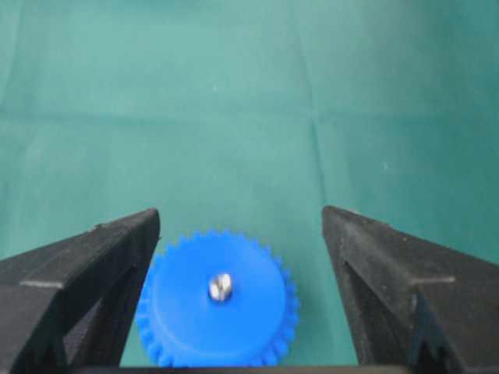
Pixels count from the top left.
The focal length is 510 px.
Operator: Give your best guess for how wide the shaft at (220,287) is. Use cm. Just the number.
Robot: 1.2
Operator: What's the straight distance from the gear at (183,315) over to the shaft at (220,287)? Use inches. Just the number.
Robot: 0.9
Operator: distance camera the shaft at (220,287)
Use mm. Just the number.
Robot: 261
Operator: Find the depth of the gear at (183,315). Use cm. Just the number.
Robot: 25.5
